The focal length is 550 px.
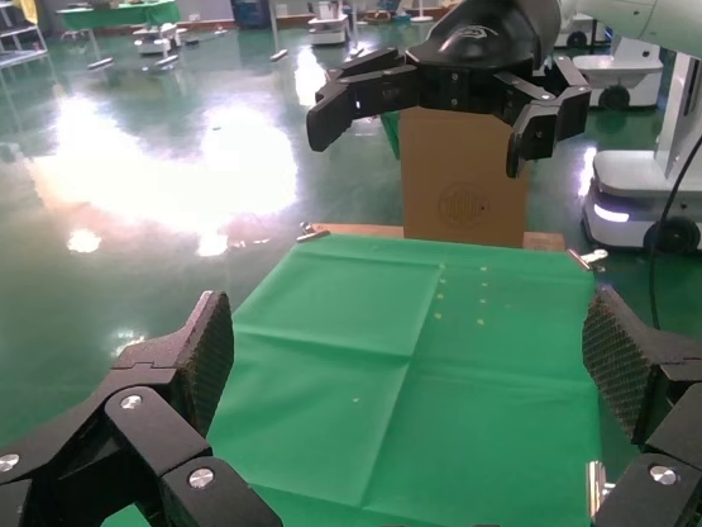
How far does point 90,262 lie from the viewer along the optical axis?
2.38 metres

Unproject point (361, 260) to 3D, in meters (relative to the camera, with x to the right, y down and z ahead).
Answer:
(0.021, -0.006, 1.093)

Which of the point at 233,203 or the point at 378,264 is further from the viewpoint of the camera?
the point at 233,203

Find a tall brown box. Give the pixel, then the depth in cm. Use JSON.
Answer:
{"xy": [462, 177], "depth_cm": 168.3}

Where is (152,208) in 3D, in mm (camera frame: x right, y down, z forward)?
(-985, -272, 2783)

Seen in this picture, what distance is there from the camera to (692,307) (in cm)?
183.3

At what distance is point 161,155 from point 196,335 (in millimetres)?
3481

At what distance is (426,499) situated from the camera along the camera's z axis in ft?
2.08

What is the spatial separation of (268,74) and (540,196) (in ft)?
9.61

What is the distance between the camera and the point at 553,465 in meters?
0.67

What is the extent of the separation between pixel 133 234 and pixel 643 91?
3.08 m

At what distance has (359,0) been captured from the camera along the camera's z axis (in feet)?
16.30

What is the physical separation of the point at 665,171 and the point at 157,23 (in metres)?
4.72

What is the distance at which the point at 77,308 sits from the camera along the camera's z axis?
2.10 m

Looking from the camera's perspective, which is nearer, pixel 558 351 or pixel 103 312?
pixel 558 351

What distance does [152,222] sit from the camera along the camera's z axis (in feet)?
8.74

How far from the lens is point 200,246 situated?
245.4cm

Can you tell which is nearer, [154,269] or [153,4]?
[154,269]
